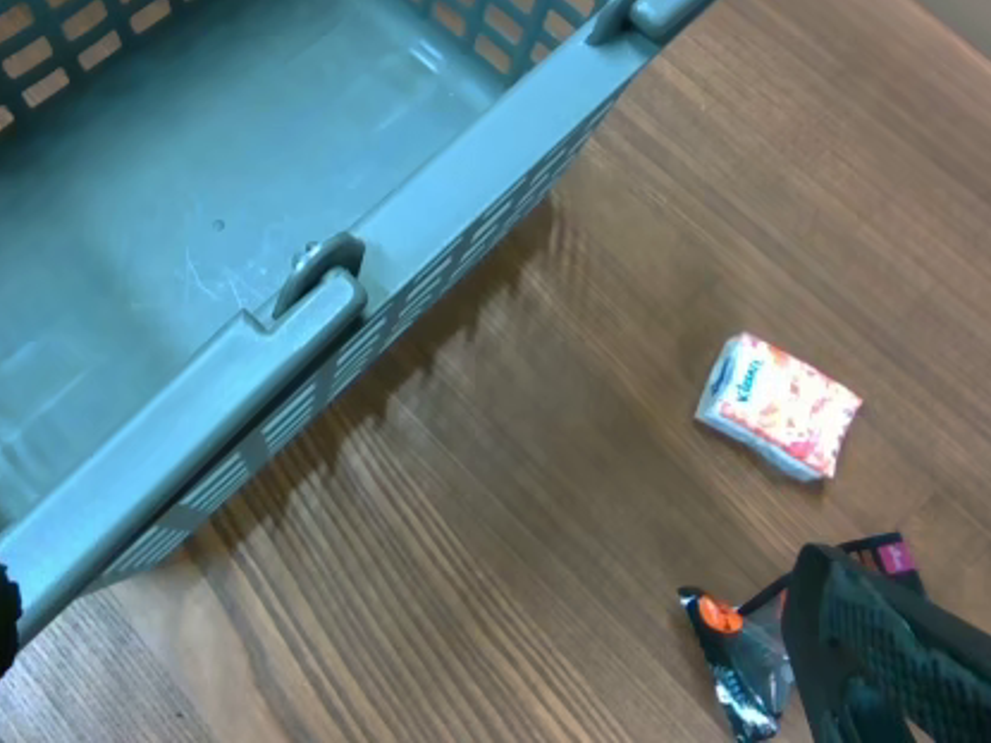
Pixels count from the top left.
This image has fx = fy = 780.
Q: In 3D, how far are the fingertips from the blue-grey plastic basket at (94,142)?
A) 1718 mm
B) 826 mm
C) 397 mm
D) 3572 mm
A: C
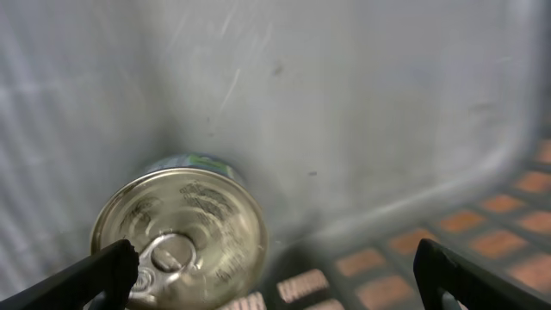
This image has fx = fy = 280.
Q: In 3D, how far are the fingertips from the tin can at (184,212)?
A) 24 mm
B) 50 mm
A: B
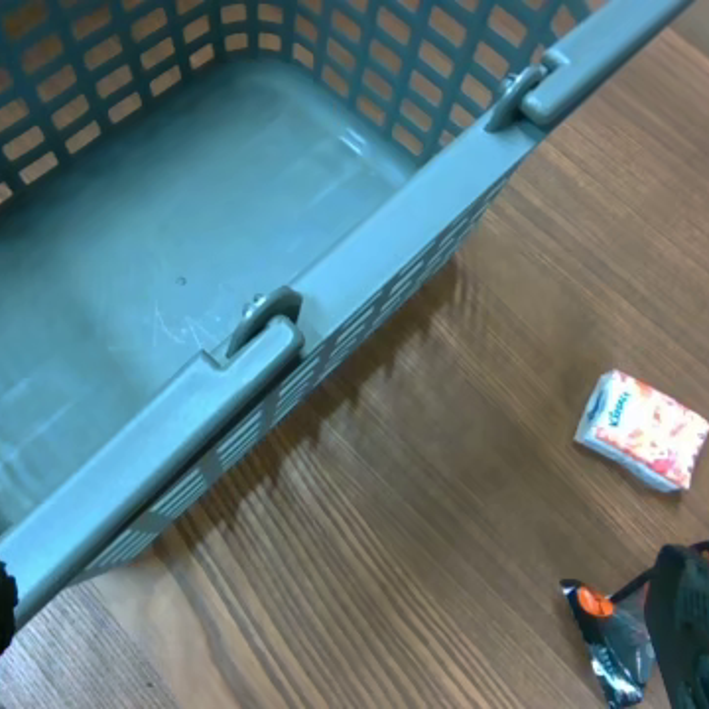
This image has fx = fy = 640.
Q: In 3D, how far are the fingertips from the blue-grey plastic basket at (77,213)?
A) 709 mm
B) 397 mm
C) 124 mm
D) 222 mm
A: B
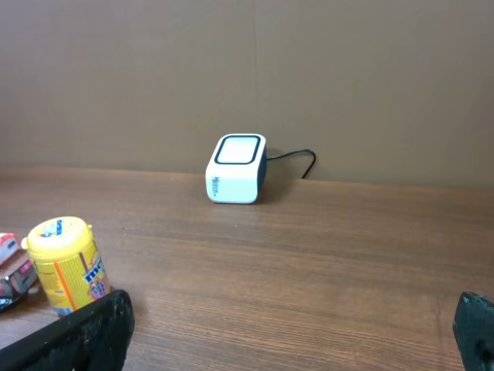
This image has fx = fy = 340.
Q: In 3D, how far are the fingertips from the metal can at (58,243)?
A) 172 mm
B) 316 mm
A: B
